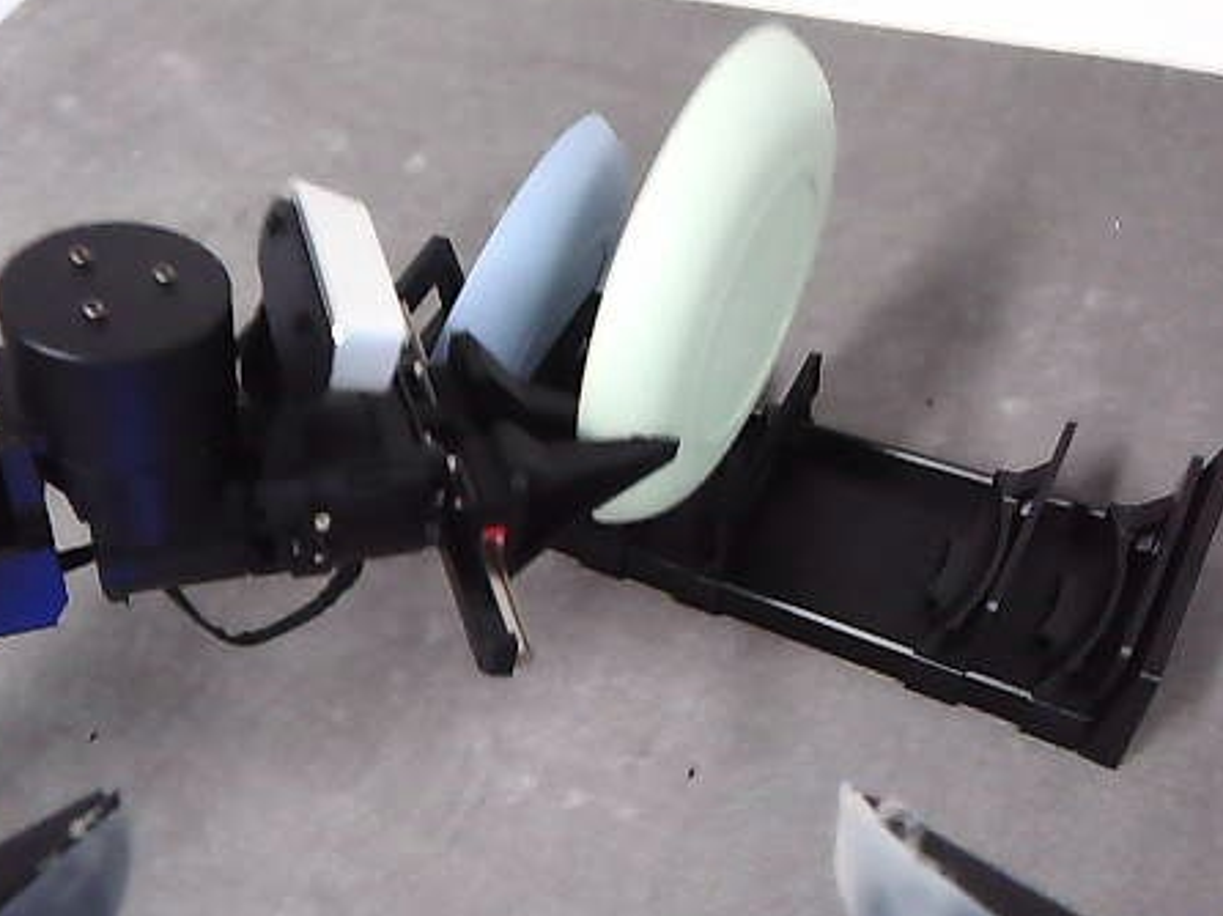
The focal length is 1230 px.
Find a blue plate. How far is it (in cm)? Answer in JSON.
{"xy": [544, 248], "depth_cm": 49.8}
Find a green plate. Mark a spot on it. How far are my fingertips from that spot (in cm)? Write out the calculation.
Where the fingertips would meet: pixel (506, 824), depth ≈ 13.4 cm
Green plate: pixel (717, 259), depth ≈ 40.4 cm
Ahead = object depth − fingertip depth = 40.4 − 13.4 = 27.0 cm
Right of the fingertips ≈ 6.9 cm
Down from the fingertips ≈ -13.3 cm
Distance = √(ahead² + right² + down²) = √(27.0² + 6.9² + (-13.3)²) = 30.9 cm
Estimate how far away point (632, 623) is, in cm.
60.6
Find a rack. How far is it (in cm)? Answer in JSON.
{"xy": [977, 577], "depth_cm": 55.8}
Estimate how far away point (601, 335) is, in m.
0.420
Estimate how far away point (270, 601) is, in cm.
65.1
